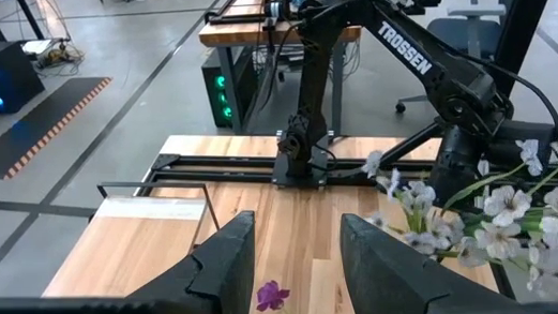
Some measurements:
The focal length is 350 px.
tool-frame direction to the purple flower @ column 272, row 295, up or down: down
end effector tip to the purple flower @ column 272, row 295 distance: 26.7 cm
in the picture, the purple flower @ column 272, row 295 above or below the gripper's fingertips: below
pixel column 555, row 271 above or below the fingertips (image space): below
